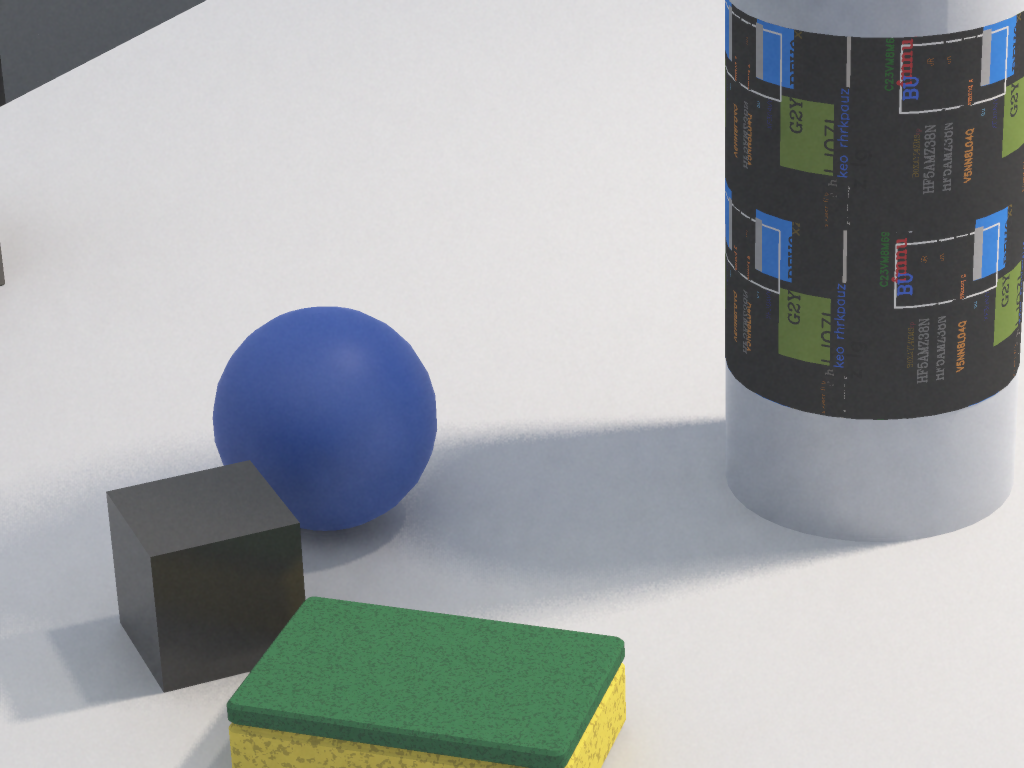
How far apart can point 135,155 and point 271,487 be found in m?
0.39

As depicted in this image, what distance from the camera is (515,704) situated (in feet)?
2.30

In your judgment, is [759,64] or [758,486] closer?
[759,64]

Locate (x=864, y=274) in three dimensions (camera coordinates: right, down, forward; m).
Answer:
(0.099, -0.031, 0.788)

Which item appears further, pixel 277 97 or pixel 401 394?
pixel 277 97

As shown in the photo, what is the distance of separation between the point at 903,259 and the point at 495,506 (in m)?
0.15

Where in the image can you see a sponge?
(426, 693)

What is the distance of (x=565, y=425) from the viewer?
90.1cm

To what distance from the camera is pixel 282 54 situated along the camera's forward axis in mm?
1247

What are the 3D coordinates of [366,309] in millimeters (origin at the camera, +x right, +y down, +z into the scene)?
(-51, -26, 990)

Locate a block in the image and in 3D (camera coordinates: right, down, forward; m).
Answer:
[204, 571], at (-0.082, 0.050, 0.751)

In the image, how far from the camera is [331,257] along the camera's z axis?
1.03 meters

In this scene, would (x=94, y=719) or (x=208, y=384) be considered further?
(x=208, y=384)

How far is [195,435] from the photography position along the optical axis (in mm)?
903

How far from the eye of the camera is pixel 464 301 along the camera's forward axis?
99.3 centimetres

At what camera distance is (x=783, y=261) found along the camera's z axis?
798 millimetres

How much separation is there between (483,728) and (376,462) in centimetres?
13.7

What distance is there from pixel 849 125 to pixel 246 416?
0.19 m

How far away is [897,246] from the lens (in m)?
0.78
